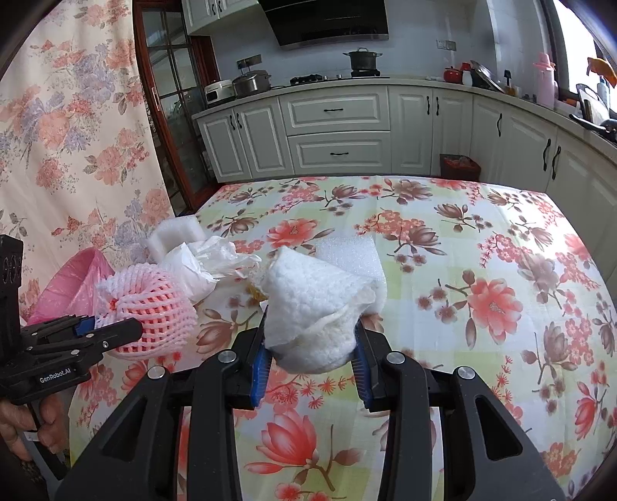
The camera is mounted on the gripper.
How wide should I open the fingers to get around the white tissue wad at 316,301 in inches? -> The white tissue wad at 316,301 is roughly 1.5 in across.
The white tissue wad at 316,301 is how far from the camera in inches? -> The white tissue wad at 316,301 is at a depth of 3.4 in.
